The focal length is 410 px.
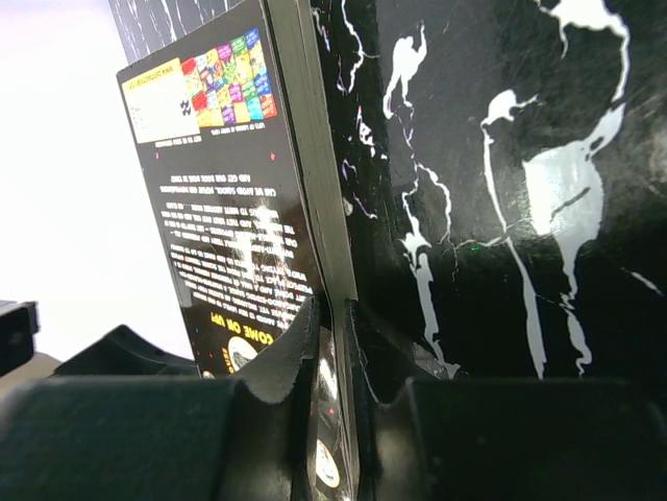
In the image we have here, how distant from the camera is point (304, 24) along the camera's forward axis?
0.393 ft

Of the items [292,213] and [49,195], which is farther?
[49,195]

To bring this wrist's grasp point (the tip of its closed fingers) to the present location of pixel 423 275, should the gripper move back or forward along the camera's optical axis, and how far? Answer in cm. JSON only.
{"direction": "back", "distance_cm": 3.6}

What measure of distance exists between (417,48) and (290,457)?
85 millimetres

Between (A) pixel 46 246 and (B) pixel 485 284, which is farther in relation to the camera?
(A) pixel 46 246

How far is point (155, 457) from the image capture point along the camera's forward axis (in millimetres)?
30

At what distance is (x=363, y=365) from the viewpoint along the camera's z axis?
0.085m

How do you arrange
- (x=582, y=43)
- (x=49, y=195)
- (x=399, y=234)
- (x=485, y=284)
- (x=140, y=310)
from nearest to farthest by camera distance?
(x=582, y=43) < (x=485, y=284) < (x=399, y=234) < (x=49, y=195) < (x=140, y=310)

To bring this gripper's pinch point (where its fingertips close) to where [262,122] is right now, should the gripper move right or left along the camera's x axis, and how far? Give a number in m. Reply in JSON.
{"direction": "left", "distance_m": 0.023}

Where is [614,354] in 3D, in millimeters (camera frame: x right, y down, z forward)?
(48, 17, 70)

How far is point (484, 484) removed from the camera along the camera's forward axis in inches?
1.14

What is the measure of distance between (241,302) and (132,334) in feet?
0.592

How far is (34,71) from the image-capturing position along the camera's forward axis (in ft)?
2.107

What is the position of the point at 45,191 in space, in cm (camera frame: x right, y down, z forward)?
(-47.6, -10.3, 65.7)

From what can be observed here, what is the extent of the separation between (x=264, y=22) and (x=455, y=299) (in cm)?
9.6

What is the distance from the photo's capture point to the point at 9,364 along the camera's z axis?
0.863ft

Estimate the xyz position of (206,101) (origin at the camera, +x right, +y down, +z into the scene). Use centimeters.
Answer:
(-4.8, -5.6, 14.8)

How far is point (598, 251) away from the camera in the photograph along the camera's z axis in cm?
6.7

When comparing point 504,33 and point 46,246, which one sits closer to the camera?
point 504,33

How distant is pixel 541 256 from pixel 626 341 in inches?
0.78

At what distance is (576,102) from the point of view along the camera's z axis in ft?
0.208

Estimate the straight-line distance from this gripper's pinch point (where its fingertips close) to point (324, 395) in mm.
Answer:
33

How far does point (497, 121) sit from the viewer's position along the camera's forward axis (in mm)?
77

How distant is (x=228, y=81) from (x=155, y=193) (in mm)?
91

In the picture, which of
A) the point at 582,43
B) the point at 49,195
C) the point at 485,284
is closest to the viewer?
the point at 582,43

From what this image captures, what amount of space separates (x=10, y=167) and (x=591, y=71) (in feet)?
2.642

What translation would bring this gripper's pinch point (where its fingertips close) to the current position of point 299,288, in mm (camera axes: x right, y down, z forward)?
(-12, -7, 0)
